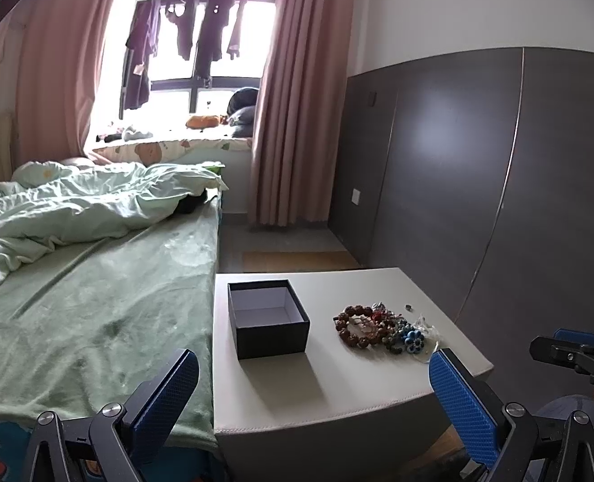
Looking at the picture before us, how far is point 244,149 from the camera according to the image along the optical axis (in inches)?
70.71

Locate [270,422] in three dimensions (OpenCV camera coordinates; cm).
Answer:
(-3.3, 20.2, 26.1)

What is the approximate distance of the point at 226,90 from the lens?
2369mm

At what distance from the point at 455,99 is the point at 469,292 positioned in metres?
0.701

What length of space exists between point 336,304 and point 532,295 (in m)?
0.560

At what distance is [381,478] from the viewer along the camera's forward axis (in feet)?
1.571

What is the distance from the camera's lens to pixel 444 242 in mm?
912

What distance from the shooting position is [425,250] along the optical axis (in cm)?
101.8

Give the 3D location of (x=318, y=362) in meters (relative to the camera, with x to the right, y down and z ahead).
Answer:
(0.029, 0.170, 0.360)

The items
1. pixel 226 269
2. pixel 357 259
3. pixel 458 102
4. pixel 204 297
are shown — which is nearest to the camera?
pixel 204 297

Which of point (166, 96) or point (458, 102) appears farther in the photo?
point (166, 96)

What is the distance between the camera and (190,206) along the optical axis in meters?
0.906

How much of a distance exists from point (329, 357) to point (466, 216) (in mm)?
725

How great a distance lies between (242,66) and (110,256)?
238.3 centimetres

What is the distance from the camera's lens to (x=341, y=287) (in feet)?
1.821

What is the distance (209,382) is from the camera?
0.311m

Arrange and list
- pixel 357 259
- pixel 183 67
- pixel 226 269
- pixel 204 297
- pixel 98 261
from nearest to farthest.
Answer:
pixel 204 297, pixel 98 261, pixel 226 269, pixel 357 259, pixel 183 67

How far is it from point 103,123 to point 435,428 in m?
3.026

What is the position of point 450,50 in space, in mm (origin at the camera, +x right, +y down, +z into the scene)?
(592, -795, 794)

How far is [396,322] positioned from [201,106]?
105.77 inches

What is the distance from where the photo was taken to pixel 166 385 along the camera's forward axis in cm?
7.8

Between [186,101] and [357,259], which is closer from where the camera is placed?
[357,259]

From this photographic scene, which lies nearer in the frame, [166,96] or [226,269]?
[226,269]
